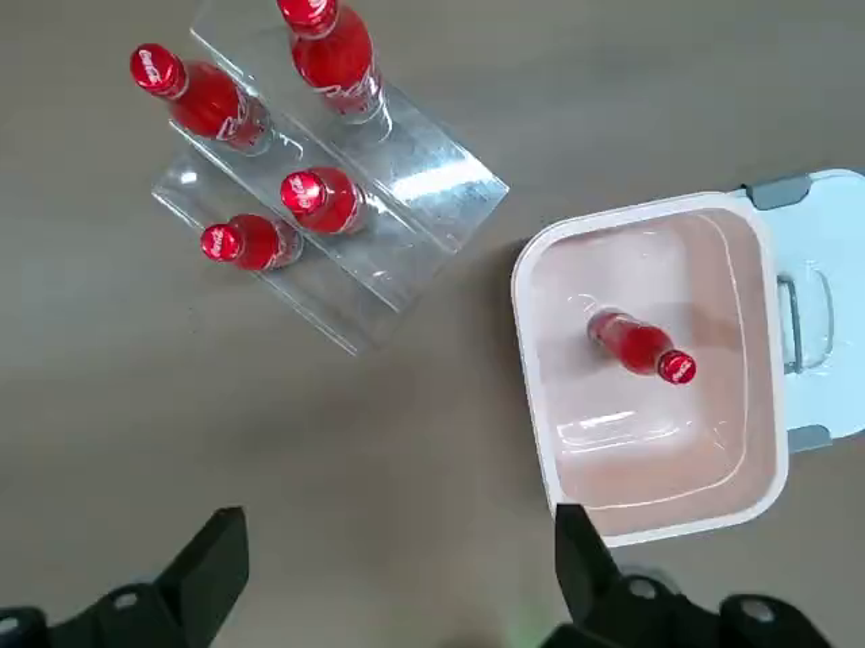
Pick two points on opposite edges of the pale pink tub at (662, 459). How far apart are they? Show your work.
Actual span ≈ 24.2 cm
Edge pixels: (529, 393), (779, 348)
Span in the image = √((779 - 529)² + (393 - 348)²) = 254 px
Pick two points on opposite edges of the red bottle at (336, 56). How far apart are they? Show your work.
Actual span ≈ 4.9 cm
Edge pixels: (296, 67), (372, 47)
Span in the image = √((372 - 296)² + (67 - 47)²) = 79 px
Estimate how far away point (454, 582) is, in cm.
68.7
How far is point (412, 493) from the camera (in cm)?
66.3
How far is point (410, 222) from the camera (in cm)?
50.0
